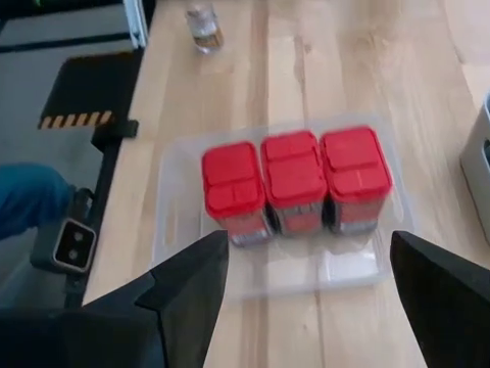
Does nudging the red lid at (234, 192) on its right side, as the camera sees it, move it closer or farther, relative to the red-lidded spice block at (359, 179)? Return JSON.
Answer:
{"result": "farther"}
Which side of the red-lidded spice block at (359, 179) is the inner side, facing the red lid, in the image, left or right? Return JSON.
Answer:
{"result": "left"}
